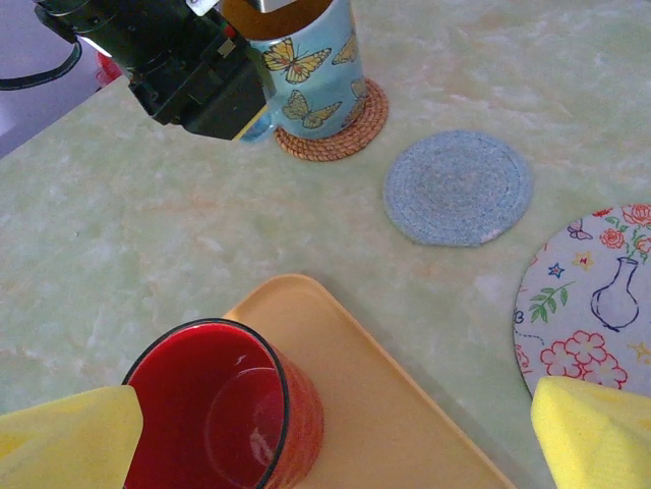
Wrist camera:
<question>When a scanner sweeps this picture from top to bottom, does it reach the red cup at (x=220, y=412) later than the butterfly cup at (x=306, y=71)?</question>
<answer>yes</answer>
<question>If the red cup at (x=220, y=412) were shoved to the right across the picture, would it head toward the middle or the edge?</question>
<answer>the middle</answer>
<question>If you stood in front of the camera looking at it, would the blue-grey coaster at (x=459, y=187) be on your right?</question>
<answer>no</answer>
